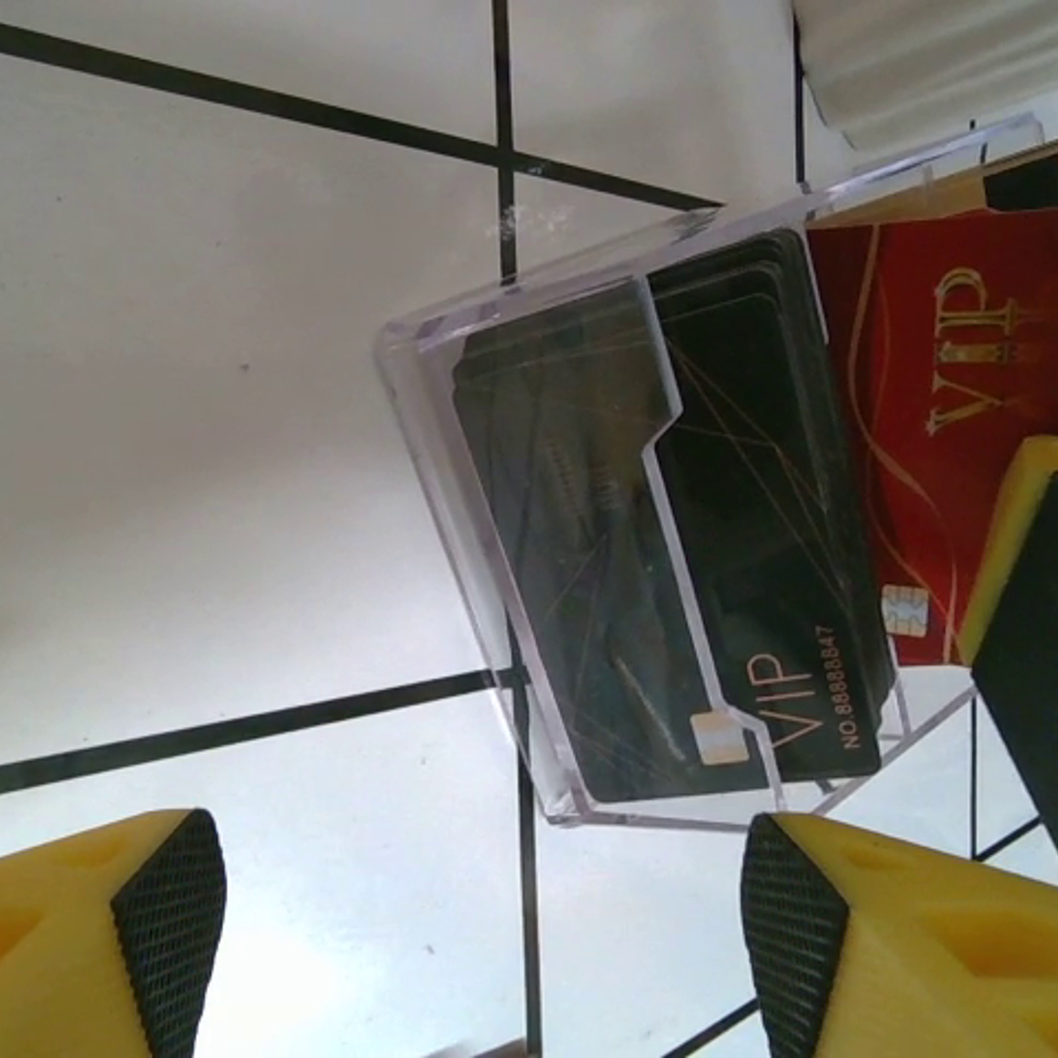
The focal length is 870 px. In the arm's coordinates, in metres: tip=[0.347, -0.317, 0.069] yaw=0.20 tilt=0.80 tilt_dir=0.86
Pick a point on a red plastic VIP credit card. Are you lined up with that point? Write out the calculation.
Red plastic VIP credit card: pixel (966, 320)
Where the gripper would land if it went straight down: (249, 744)
Error right in the picture: about 0.098 m
Error up in the picture: about 0.070 m
Picture right, in the arm's axes = (cos(yaw), sin(yaw)) = (cos(0.20), sin(0.20)) = (0.980, 0.199)
Picture up, in the arm's axes = (-sin(yaw), cos(yaw)) = (-0.199, 0.980)
Move = error right * picture right + error up * picture up = 0.098 * (0.980, 0.199) + 0.070 * (-0.199, 0.980) = (0.082, 0.088) m
New position = tip + move = (0.347, -0.317) + (0.082, 0.088) = (0.429, -0.229) m
Distance to move = sqrt(0.082^2 + 0.088^2) = 0.120 m
Lined up (within 0.02 m)? 0.120 >= 0.02, so no
